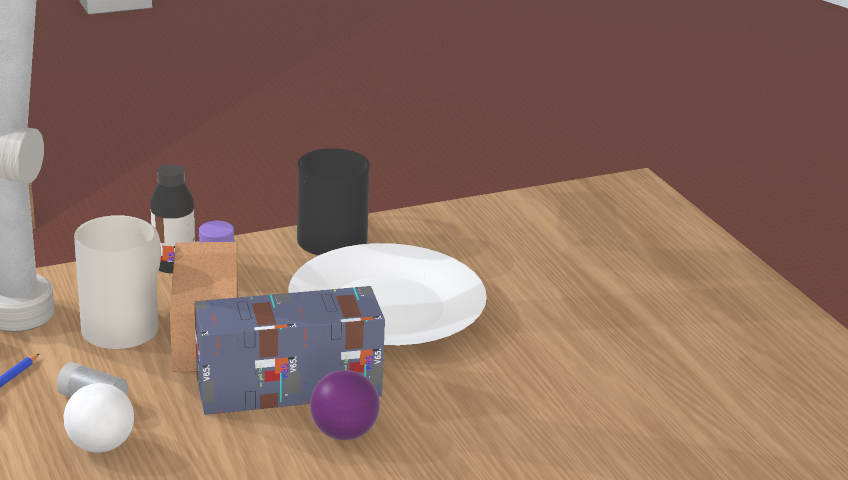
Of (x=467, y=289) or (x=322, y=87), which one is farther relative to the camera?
(x=322, y=87)

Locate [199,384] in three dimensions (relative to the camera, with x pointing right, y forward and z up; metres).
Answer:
(-0.223, 1.510, -0.143)

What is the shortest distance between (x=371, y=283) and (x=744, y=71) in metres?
2.78

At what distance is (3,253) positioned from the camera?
1.56 metres

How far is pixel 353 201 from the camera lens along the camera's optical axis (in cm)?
174.0

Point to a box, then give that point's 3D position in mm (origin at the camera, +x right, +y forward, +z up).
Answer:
(284, 346), at (-134, 1467, -103)

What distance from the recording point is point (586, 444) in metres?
1.47

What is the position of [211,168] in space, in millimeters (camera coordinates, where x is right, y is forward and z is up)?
(-500, 3585, 168)

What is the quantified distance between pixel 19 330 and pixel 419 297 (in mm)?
430

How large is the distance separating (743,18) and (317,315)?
342.6cm

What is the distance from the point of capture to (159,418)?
4.838 ft

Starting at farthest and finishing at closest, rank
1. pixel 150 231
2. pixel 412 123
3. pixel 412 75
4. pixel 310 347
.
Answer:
pixel 412 75 > pixel 412 123 > pixel 150 231 > pixel 310 347

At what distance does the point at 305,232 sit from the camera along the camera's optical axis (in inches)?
69.48

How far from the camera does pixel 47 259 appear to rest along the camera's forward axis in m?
3.18

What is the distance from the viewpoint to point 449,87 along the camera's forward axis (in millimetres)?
4073

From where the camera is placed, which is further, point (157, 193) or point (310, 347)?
point (157, 193)

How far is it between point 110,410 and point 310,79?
9.021 feet

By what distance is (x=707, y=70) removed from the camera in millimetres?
4262
